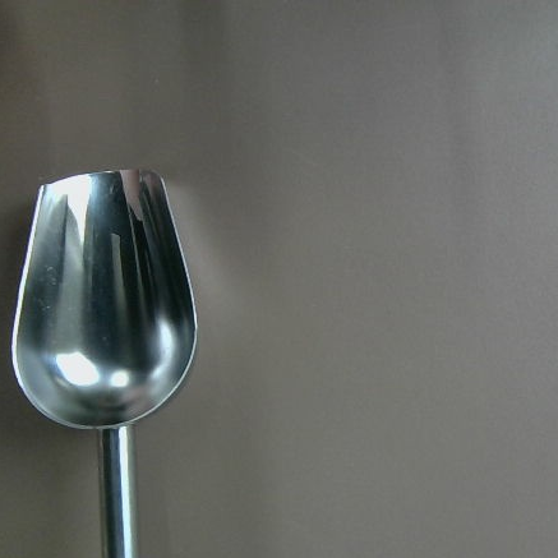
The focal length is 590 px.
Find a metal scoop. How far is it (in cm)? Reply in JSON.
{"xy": [104, 335], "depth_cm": 33.5}
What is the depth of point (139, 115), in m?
0.352
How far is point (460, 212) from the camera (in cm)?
35.8
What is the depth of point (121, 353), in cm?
33.6
